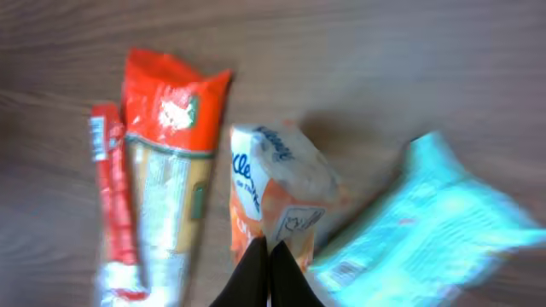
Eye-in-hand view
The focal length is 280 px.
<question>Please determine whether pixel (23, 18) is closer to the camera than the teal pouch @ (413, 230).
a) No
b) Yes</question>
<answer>a)</answer>
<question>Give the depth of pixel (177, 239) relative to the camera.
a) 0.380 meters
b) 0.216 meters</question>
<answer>b)</answer>
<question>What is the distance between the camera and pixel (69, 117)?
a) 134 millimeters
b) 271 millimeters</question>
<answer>b)</answer>
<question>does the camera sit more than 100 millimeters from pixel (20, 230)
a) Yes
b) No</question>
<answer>a)</answer>
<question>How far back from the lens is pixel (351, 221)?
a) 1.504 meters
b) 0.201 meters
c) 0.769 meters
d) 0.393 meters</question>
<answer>b)</answer>
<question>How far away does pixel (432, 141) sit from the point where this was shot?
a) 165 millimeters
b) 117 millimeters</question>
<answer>a)</answer>
